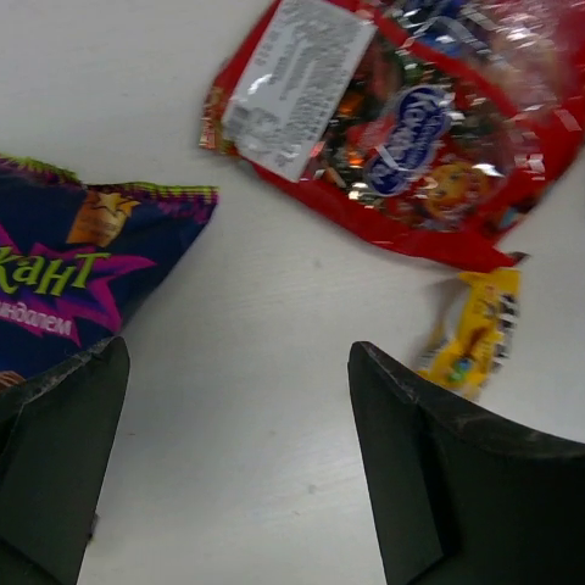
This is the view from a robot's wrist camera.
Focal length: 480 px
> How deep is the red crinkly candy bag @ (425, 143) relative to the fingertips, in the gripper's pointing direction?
About 177mm, forward only.
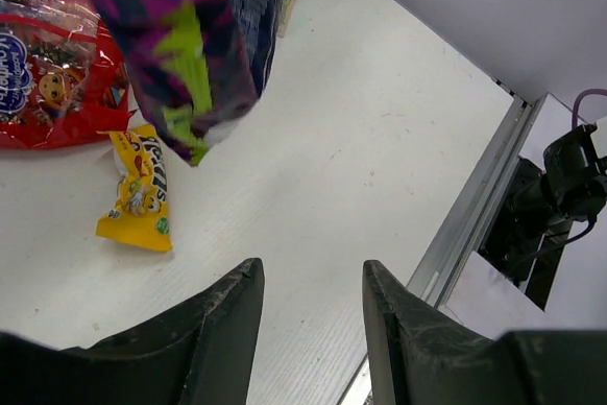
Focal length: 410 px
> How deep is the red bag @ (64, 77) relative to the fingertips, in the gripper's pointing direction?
About 248mm, forward only.
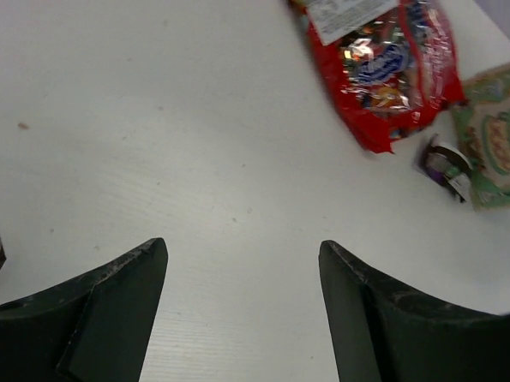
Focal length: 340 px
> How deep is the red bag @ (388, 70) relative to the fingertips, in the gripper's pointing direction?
About 292mm, forward only.
